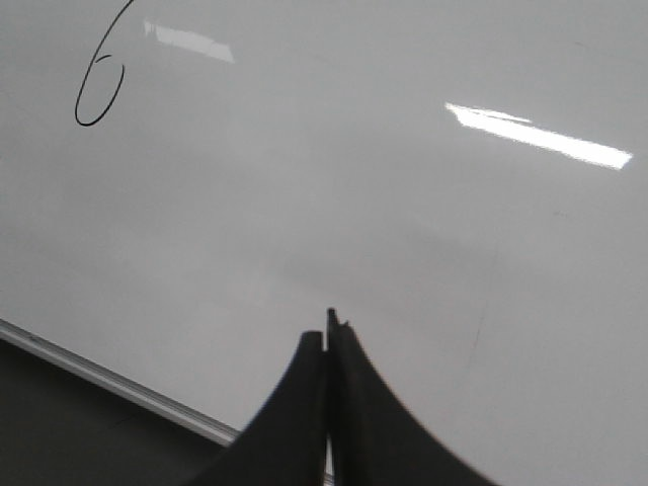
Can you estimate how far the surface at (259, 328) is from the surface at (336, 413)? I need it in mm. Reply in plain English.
approx 309 millimeters

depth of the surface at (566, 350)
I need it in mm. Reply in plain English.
That's 319 millimeters.

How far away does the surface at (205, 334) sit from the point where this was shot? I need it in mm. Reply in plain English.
Depth: 405 millimeters.

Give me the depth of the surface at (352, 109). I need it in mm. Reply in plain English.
Depth: 347 millimeters.

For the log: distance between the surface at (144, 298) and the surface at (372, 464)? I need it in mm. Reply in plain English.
My estimate is 387 millimeters.

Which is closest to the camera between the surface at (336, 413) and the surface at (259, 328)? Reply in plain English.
The surface at (336, 413) is closest.

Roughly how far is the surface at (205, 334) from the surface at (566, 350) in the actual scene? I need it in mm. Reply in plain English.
Close to 264 millimeters.

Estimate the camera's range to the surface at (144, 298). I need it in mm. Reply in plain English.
Depth: 419 millimeters.

